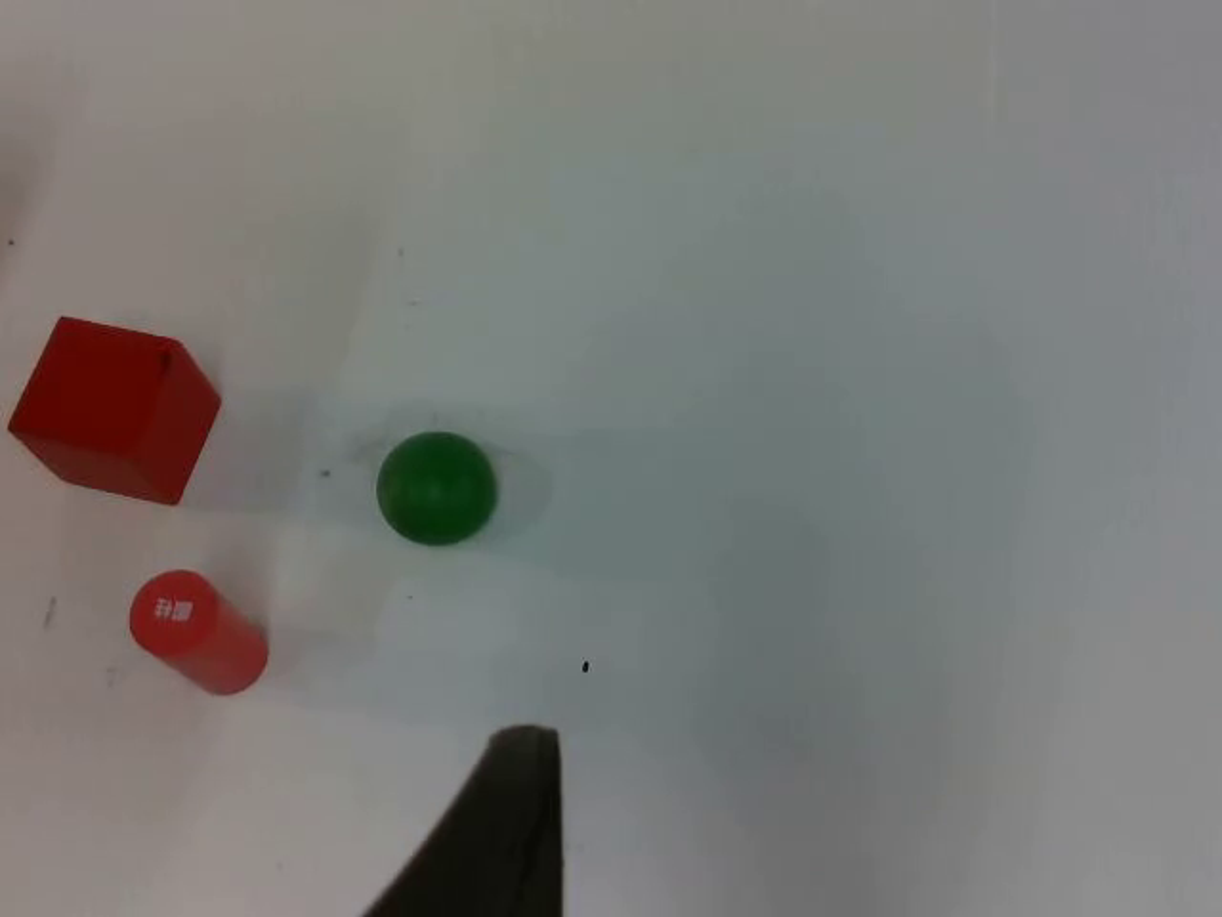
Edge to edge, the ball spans 4.4 centimetres.
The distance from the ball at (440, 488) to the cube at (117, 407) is 11.9 centimetres.
